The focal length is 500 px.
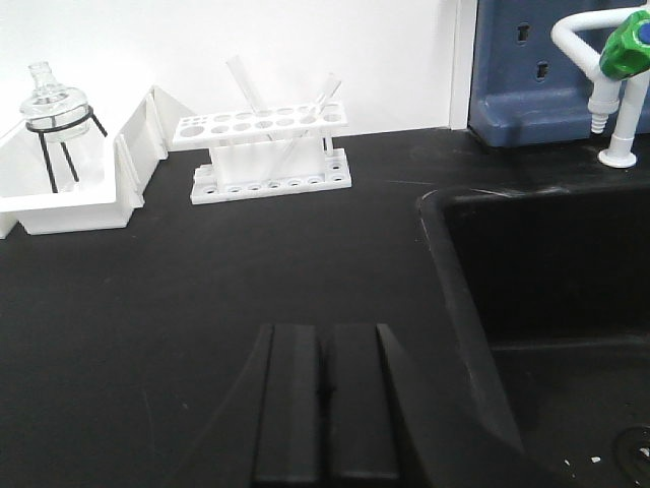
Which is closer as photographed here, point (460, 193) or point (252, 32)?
point (460, 193)

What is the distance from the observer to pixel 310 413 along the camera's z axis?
85mm

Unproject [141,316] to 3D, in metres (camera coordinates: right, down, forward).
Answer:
(-0.186, 0.093, 0.517)

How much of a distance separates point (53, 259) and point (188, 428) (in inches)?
12.55

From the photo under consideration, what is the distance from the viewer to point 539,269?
2.241ft

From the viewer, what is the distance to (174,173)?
2.474 feet

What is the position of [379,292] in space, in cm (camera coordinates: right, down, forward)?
(5.6, 6.8, 51.2)

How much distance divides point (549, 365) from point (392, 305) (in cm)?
37.2

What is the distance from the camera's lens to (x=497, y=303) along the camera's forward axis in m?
0.718

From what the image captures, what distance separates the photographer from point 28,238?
0.650m

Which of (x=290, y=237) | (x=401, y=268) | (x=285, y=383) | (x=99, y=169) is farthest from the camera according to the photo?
(x=99, y=169)

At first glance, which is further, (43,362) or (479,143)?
(479,143)

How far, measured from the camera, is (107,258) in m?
0.601

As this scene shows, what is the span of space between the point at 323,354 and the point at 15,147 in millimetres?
677

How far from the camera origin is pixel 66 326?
1.690ft

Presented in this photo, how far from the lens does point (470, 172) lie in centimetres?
67.7

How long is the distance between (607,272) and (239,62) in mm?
576

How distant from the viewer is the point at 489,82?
72.4 cm

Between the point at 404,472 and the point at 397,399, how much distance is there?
1.5 centimetres

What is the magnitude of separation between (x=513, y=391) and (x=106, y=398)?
1.739 ft

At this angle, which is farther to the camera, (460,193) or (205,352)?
(460,193)

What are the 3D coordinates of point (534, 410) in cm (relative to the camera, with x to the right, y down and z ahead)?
(28.3, 24.8, 68.3)

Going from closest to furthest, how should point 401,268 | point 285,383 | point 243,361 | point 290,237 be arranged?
1. point 285,383
2. point 243,361
3. point 401,268
4. point 290,237
